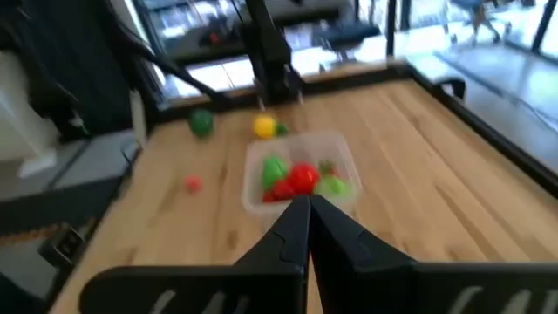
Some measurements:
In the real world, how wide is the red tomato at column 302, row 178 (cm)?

Around 4.4 centimetres

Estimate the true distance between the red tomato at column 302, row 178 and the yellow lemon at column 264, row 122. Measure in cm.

Around 21.8 centimetres

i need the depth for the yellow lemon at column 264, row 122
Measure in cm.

Around 62.4 centimetres

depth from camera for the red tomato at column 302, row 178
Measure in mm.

Around 450 millimetres

